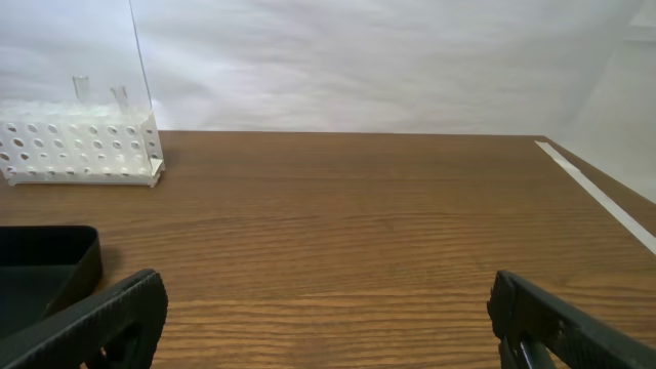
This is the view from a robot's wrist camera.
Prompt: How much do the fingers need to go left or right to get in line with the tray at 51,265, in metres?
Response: 0.270 left

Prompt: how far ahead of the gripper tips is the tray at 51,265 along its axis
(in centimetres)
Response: 13.5

